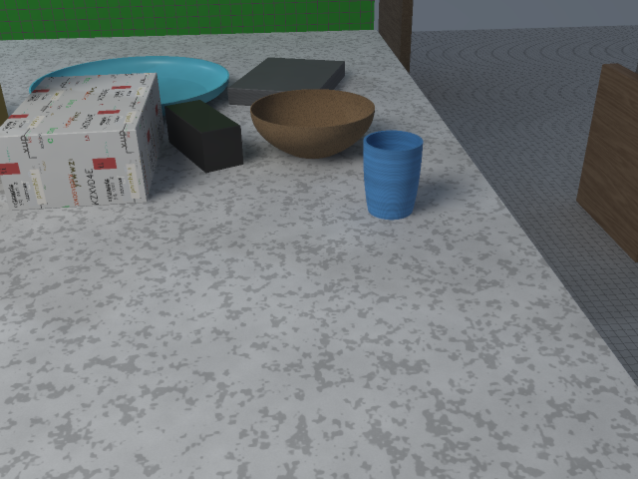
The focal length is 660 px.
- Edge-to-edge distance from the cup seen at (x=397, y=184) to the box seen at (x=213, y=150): 15.3 cm
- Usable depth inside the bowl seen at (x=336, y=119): 4.4 cm
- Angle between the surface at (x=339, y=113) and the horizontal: 54°
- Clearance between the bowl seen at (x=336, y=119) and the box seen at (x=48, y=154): 10.0 cm
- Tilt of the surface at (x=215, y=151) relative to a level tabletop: 90°
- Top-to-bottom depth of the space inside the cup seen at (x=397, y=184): 6.1 cm
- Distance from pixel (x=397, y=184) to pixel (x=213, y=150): 20.5 cm
